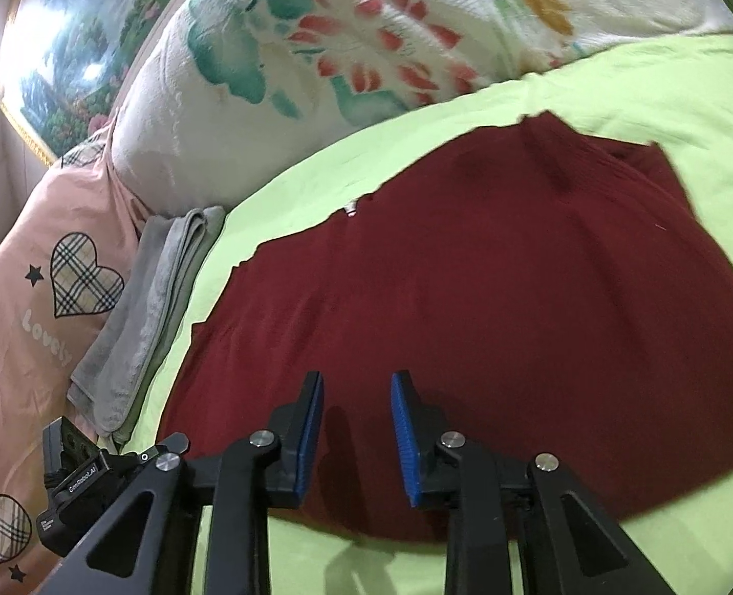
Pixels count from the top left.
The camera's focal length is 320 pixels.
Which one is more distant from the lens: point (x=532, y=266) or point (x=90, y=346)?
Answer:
Probably point (x=90, y=346).
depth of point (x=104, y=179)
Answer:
The camera is 51.4 cm from point (x=104, y=179).
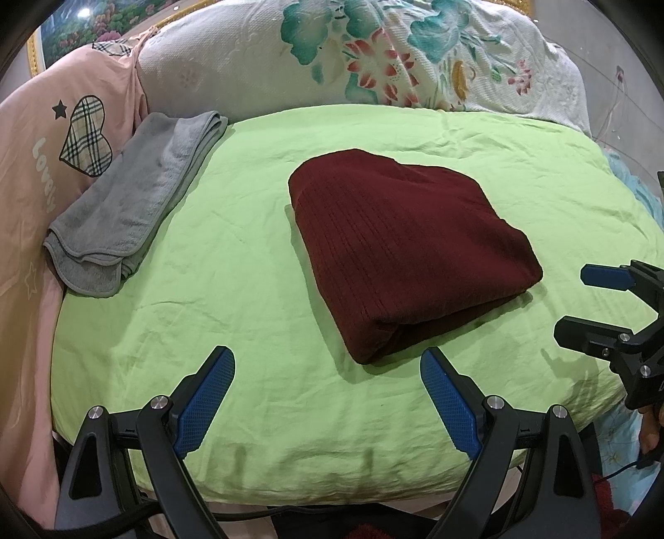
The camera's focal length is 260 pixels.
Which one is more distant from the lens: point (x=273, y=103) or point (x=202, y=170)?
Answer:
Probably point (x=273, y=103).
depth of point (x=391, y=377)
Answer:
The camera is 20.2 cm from point (x=391, y=377).
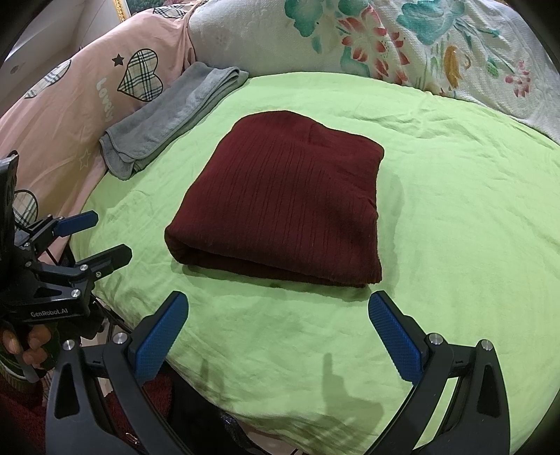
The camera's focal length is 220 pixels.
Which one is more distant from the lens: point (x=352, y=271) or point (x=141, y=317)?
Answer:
Probably point (x=141, y=317).
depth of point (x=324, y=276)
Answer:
The camera is 18.8 cm from point (x=324, y=276).
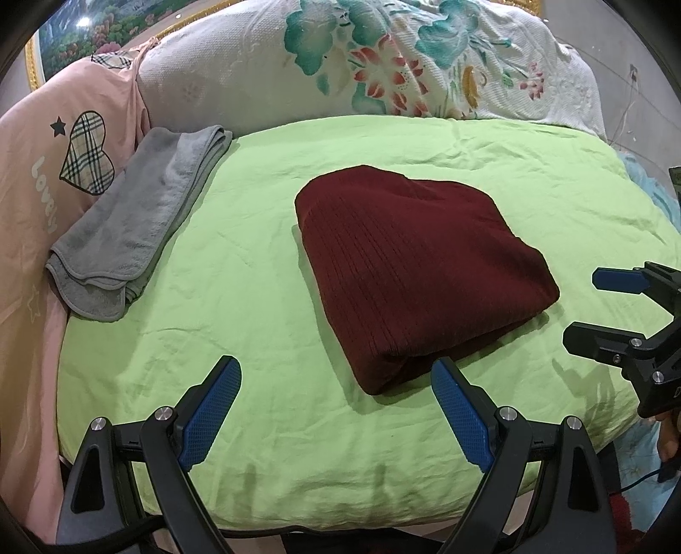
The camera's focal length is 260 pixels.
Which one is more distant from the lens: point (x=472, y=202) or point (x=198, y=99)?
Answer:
Probably point (x=198, y=99).
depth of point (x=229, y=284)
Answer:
The camera is 30.7 cm from point (x=229, y=284).
